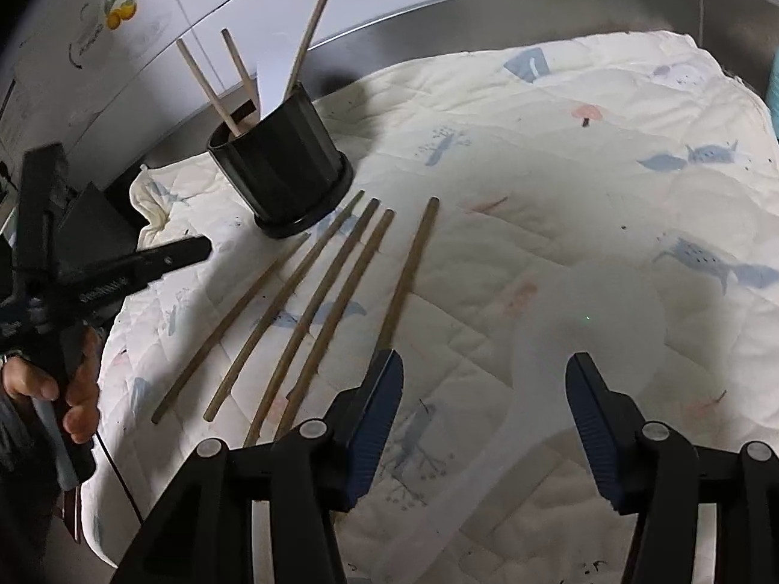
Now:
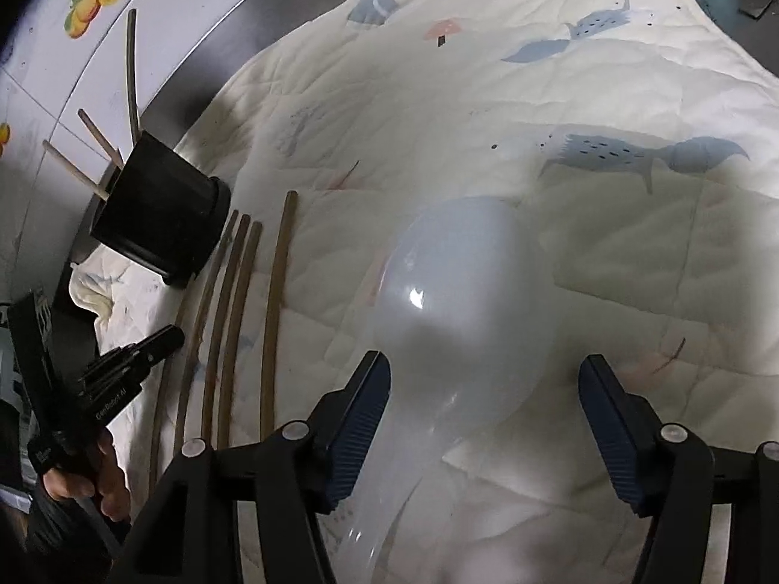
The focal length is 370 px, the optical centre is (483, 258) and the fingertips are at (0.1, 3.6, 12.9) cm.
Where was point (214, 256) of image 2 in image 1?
[328, 223]
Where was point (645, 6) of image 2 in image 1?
[747, 152]
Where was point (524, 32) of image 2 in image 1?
[654, 141]
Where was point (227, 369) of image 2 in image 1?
[328, 327]
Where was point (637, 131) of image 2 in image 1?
[723, 249]
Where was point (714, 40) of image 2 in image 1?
out of view
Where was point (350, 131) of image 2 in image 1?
[495, 167]
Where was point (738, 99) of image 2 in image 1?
out of view
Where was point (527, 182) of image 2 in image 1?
[646, 262]
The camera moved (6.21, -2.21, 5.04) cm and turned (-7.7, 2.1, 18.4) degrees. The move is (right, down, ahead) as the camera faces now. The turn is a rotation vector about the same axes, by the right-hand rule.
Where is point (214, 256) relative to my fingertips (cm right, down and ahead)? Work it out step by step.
Same point in image 1: (328, 223)
Lens distortion: too large to triangulate
Depth ≈ 24.7 cm
Right of the camera ≈ -22.2 cm
Down from the camera ≈ -0.2 cm
From the fingertips = (right, down, depth) − fingertips = (-22.2, -0.2, 24.7) − (0.1, 3.6, 12.9) = (-22.3, -3.8, 11.8) cm
Between the fingers? no
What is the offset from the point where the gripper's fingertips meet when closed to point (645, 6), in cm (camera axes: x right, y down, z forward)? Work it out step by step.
Same point in image 1: (747, 152)
Lens distortion: too large to triangulate
Depth ≈ 17.3 cm
Right of the camera ≈ 10.1 cm
Down from the camera ≈ -15.6 cm
From the fingertips = (right, down, depth) − fingertips = (10.1, -15.6, 17.3) − (0.1, 3.6, 12.9) = (10.0, -19.2, 4.4) cm
Between the fingers? no
